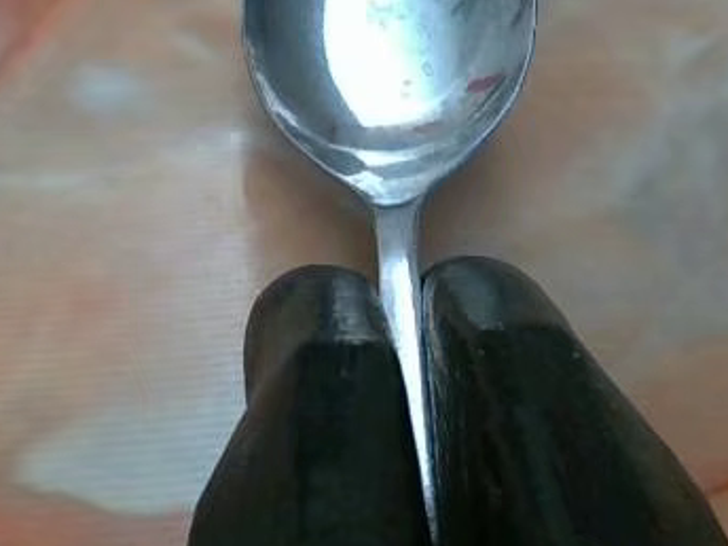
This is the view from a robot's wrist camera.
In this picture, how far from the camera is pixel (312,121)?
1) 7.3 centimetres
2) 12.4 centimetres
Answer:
2
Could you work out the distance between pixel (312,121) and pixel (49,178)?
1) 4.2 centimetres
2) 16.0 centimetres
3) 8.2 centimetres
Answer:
1
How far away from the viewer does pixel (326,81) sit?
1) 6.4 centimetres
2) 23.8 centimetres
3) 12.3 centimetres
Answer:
3
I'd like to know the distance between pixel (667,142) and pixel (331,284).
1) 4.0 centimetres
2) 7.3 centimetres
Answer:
2
